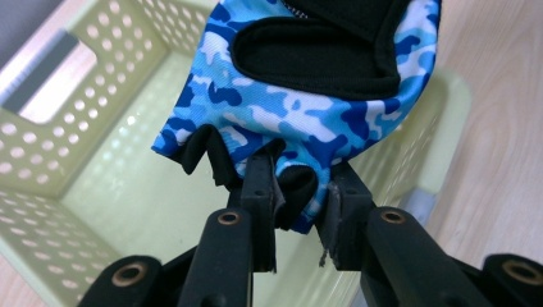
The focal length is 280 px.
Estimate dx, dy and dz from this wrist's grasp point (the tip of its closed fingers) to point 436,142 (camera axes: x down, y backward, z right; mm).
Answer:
(-13, -20, 70)

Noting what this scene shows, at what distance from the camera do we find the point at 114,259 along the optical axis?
22.3 cm

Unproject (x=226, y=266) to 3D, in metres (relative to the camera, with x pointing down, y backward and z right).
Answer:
(0.022, -0.054, -0.009)

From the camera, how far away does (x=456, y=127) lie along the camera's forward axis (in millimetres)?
134

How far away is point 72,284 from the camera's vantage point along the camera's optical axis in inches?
6.47

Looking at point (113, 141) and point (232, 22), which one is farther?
point (113, 141)

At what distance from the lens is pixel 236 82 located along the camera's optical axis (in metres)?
0.08

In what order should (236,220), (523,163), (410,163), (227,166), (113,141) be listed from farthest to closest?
1. (113,141)
2. (523,163)
3. (410,163)
4. (227,166)
5. (236,220)

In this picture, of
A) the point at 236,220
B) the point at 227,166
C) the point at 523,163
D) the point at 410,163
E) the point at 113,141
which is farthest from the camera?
the point at 113,141

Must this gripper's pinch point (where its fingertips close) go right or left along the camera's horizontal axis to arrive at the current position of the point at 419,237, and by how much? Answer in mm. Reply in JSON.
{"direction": "right", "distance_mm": 23}

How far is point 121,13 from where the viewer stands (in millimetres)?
257

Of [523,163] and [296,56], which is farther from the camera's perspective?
[523,163]

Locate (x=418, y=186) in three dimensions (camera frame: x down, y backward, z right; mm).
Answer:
(15, -128, 68)

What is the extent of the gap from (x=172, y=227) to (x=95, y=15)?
0.20m

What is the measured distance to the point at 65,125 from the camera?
0.845ft

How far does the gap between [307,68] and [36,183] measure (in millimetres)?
289

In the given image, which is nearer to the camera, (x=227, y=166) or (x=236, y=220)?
(x=236, y=220)

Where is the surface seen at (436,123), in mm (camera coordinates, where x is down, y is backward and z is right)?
(-16, -145, 86)

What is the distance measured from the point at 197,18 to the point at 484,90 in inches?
9.40

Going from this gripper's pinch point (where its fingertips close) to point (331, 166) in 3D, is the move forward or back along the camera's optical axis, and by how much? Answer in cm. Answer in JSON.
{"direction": "back", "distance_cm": 2.6}

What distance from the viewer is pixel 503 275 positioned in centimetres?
5.4

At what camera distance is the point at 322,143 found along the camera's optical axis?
8.1 centimetres

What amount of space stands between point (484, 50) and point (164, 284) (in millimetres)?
292

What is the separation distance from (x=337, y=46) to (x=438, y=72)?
3.60 inches

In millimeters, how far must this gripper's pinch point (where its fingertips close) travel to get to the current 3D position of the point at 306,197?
28

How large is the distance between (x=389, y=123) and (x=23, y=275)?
20.5 centimetres

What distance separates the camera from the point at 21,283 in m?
0.24
